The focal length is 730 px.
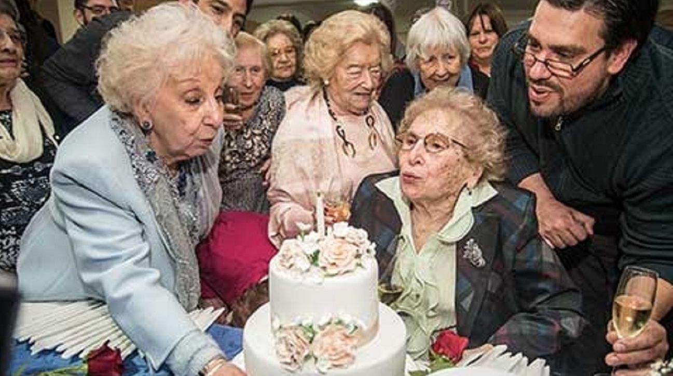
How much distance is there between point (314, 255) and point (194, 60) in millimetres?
670

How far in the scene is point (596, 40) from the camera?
1.69m

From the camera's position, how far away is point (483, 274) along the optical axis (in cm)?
177

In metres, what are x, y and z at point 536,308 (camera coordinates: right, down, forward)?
(0.48, 0.29, 1.77)

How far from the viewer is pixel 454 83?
3.09m

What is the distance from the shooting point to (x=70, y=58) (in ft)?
8.86

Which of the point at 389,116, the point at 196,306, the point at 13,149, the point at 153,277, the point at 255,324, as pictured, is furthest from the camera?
the point at 389,116

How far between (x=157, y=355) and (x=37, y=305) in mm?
419

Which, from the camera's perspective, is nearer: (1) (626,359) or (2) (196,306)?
(1) (626,359)

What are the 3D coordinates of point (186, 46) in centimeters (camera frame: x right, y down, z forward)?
(-34, -32, 167)

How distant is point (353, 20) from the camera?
246 cm

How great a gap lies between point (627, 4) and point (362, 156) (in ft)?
3.27

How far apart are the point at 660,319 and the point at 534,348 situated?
1.18 ft

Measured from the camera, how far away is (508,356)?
1.58 metres

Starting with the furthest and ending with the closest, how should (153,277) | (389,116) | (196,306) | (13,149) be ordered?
(389,116), (13,149), (196,306), (153,277)

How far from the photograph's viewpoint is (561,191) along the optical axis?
2.03 m

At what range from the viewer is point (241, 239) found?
225cm

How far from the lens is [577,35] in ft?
5.53

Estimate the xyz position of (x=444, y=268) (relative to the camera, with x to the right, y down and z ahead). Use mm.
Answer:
(265, 199, 1800)

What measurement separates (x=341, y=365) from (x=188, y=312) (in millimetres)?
746

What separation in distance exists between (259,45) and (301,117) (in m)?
0.50

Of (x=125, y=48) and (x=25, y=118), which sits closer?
(x=125, y=48)

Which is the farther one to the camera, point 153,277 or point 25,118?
point 25,118
